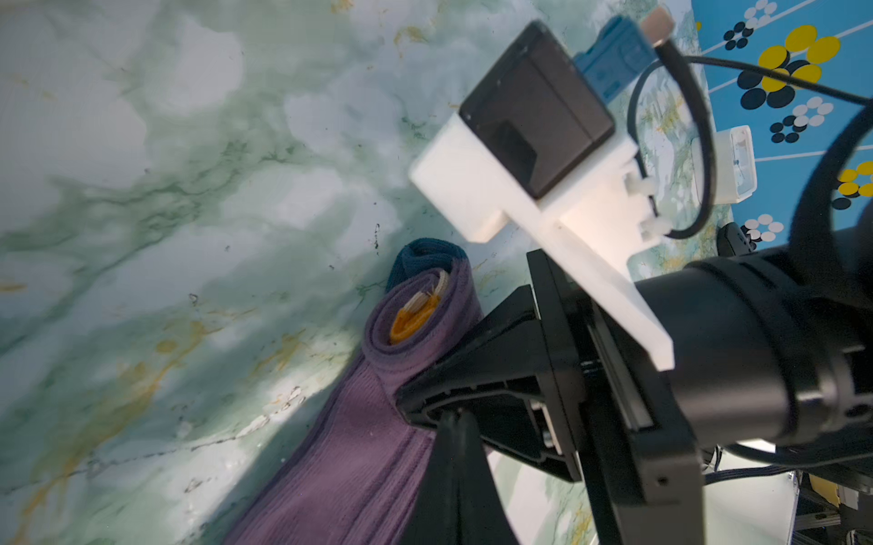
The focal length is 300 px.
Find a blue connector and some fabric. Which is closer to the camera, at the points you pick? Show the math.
Blue connector: at (610, 65), depth ≈ 7.5 cm
Fabric: at (341, 492), depth ≈ 13.3 cm
Compare the depths: 7.5 < 13.3
Closer: blue connector
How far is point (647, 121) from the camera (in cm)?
33.3
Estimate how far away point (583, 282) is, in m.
0.08
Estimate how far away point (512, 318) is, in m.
0.13
